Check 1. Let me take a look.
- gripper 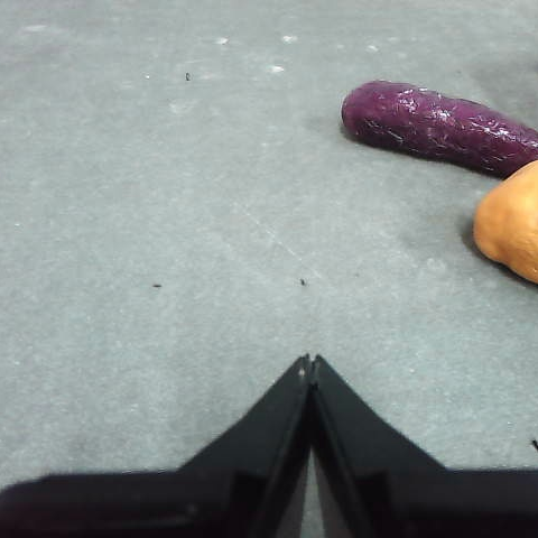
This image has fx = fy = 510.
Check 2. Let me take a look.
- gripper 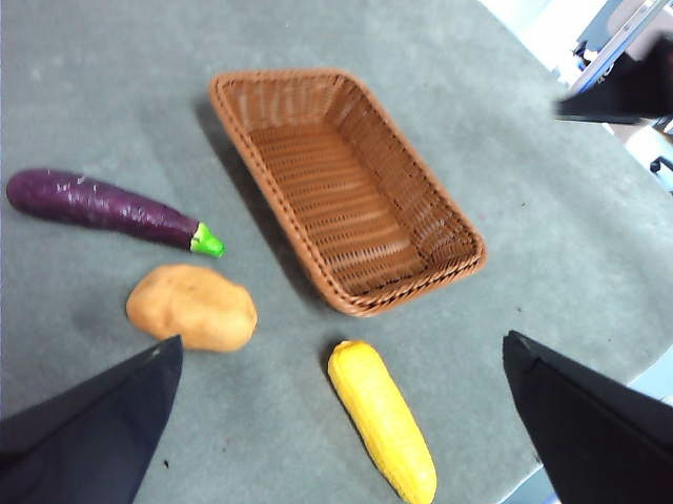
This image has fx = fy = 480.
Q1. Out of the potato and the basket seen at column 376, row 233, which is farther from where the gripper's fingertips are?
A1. the basket

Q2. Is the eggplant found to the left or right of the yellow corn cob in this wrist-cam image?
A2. left

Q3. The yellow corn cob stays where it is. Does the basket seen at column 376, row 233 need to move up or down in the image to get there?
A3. down

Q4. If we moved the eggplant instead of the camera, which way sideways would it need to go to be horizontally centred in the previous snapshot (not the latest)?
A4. left

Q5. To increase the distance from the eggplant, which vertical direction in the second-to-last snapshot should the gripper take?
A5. down

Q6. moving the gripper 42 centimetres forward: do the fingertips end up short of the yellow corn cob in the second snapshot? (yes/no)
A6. no

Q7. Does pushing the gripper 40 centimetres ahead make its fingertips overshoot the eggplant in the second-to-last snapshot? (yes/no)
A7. yes

